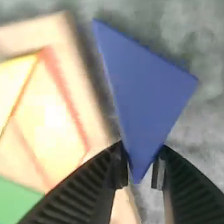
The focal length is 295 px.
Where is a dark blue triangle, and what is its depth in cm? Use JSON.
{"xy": [143, 93], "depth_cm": 11.1}
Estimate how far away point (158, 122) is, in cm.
11.4
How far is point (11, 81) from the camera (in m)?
0.117
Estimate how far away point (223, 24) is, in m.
0.115
